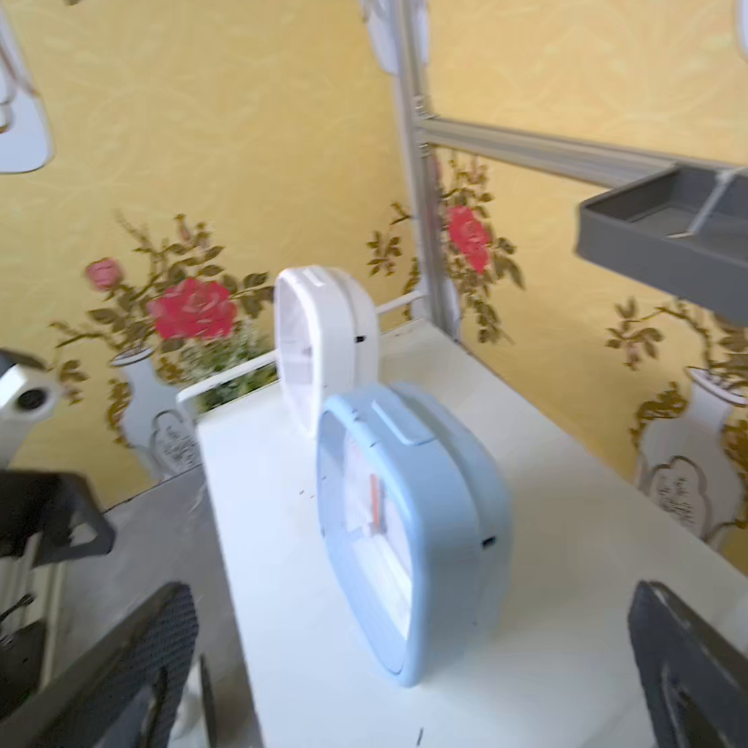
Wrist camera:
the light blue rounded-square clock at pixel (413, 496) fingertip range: 0.035 m
